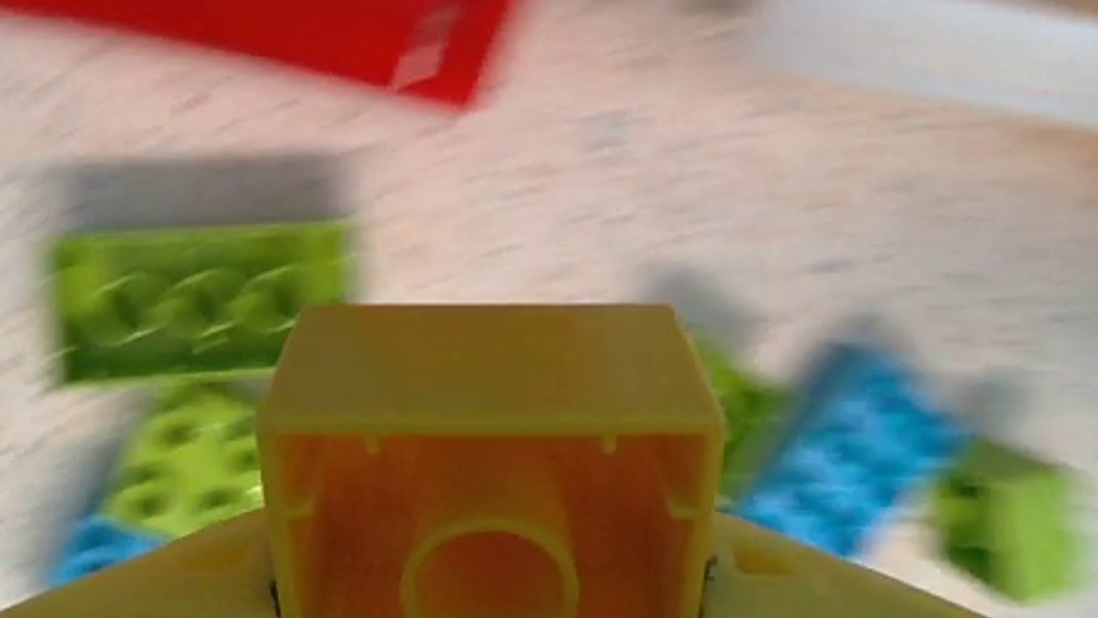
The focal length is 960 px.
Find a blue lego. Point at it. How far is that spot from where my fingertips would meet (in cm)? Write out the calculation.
Where the fingertips would meet: pixel (490, 565), depth ≈ 9.3 cm
Blue lego: pixel (867, 434), depth ≈ 23.1 cm
Ahead = object depth - fingertip depth = 23.1 - 9.3 = 13.8 cm
Right of the fingertips ≈ 9.3 cm
Down from the fingertips ≈ 1.9 cm
Straight-line distance = √(ahead² + right² + down²) = √(13.8² + 9.3² + 1.9²) = 16.7 cm
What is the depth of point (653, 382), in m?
0.072
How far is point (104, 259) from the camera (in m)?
0.198
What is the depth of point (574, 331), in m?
0.080
